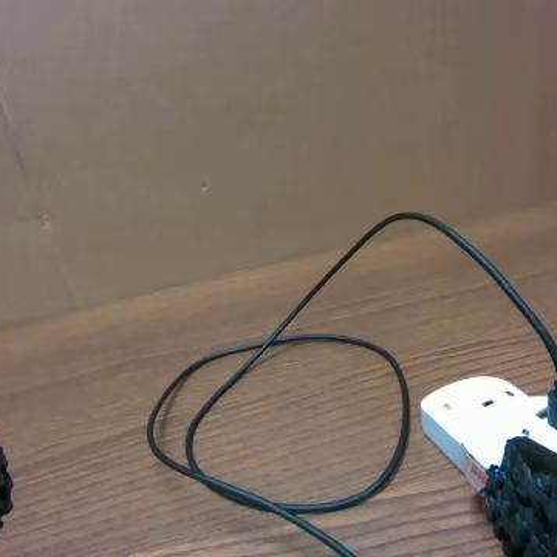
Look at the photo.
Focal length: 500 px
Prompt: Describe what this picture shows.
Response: A black cable lies in a loose loop on a brown wood-grain surface and runs to a white power strip at the right, with a plain brownish panel behind and dark, textured gripper tips at the edges.

Prompt: what's the forward distance to the point at column 494, row 421 from the fingertips along the gripper's pointing direction
Tell me briefly.
Response: Roughly 16.8 centimetres.

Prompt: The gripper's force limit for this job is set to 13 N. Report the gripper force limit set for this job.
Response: The gripper force limit is 13 N.

Prompt: The point at column 494, row 421: left or right of the hand? Tell me briefly.
Response: Right, as far as I can tell.

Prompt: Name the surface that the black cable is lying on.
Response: A brown wood-grain surface.

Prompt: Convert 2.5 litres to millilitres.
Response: 2500 millilitres.

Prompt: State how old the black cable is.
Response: Can't tell from the photo.

